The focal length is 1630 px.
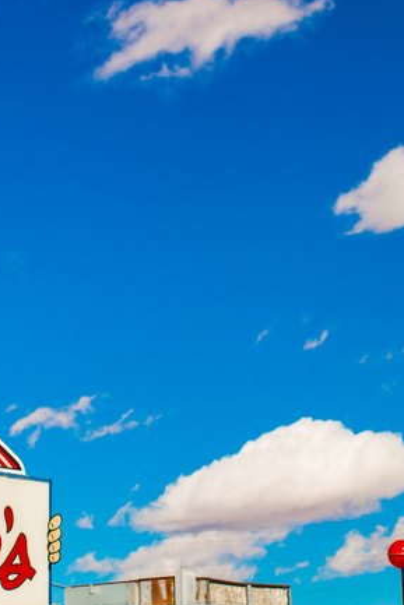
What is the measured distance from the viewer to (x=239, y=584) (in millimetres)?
21979

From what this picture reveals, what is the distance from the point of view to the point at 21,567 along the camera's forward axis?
59.5ft

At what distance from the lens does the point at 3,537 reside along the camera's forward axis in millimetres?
17970

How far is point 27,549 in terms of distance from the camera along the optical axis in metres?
18.2

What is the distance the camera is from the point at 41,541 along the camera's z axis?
60.5 ft

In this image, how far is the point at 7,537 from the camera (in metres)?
18.0

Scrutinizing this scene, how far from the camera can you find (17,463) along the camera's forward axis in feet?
61.1
